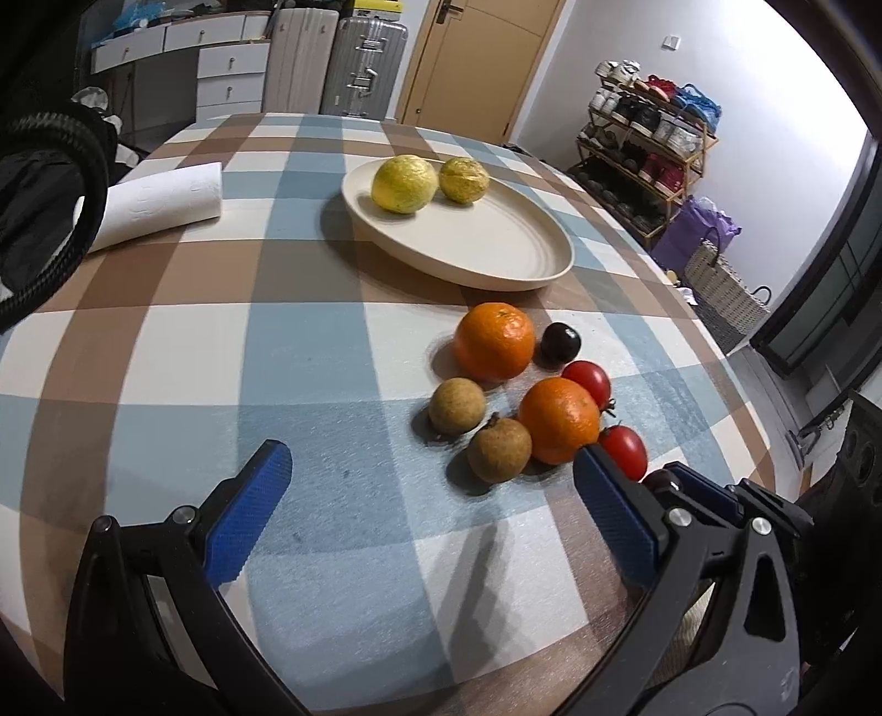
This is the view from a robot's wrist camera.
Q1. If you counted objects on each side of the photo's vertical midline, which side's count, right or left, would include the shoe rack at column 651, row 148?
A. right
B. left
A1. A

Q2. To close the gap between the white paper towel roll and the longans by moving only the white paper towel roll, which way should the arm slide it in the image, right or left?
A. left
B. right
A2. B

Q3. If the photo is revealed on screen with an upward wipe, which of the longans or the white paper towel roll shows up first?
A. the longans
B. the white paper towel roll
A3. A

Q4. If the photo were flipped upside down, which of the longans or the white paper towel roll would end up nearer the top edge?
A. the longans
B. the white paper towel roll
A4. A

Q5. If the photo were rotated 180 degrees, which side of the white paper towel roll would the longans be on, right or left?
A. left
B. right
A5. A

